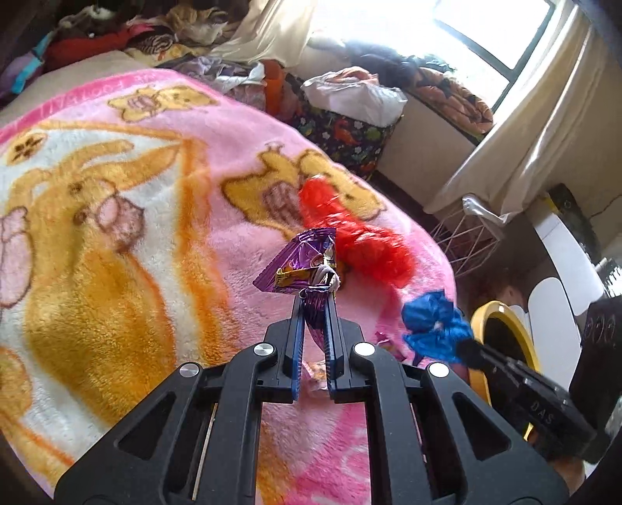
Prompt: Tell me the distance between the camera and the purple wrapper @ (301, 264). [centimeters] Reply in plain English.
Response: The distance between the camera and the purple wrapper @ (301, 264) comes out to 13.3 centimetres.

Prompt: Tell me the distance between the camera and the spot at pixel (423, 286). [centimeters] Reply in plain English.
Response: The distance between the camera and the spot at pixel (423, 286) comes out to 27.9 centimetres.

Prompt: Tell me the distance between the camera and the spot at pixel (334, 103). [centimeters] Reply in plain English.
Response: The distance between the camera and the spot at pixel (334, 103) comes out to 89.8 centimetres.

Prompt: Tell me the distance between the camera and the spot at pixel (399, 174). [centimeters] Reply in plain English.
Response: The distance between the camera and the spot at pixel (399, 174) comes out to 139.4 centimetres.

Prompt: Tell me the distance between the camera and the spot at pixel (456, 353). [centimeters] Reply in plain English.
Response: The distance between the camera and the spot at pixel (456, 353) comes out to 15.1 centimetres.

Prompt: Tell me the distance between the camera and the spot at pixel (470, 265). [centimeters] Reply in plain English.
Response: The distance between the camera and the spot at pixel (470, 265) comes out to 117.4 centimetres.

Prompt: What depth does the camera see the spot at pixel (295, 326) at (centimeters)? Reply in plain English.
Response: The estimated depth of the spot at pixel (295, 326) from the camera is 9.4 centimetres.

